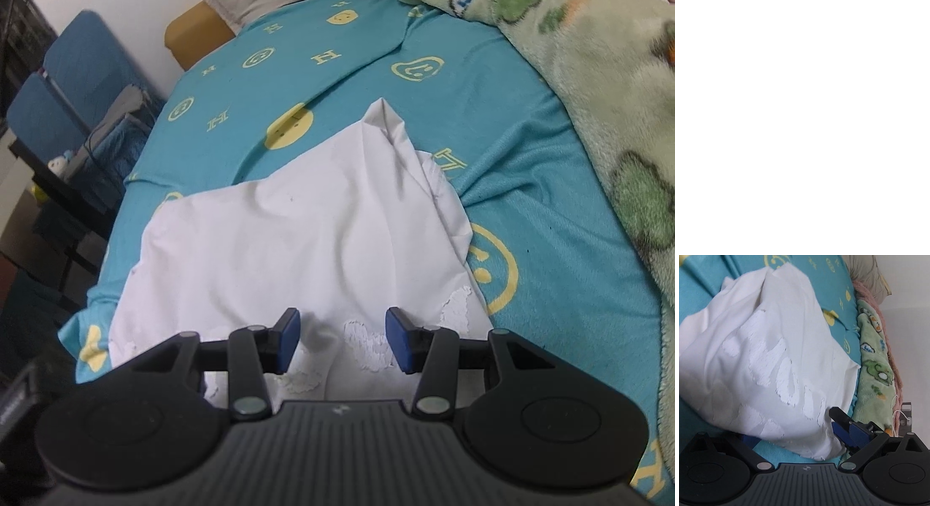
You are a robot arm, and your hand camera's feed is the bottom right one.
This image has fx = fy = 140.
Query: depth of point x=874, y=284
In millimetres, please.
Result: Close to 800 millimetres.
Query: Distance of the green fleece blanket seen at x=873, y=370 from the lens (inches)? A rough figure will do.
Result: 22 inches.
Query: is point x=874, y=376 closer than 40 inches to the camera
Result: yes
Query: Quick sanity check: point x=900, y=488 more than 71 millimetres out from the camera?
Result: no
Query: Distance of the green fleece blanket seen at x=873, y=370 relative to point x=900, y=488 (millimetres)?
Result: Just about 600 millimetres.
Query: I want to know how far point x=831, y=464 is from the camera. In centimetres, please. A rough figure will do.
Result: Its depth is about 6 centimetres.
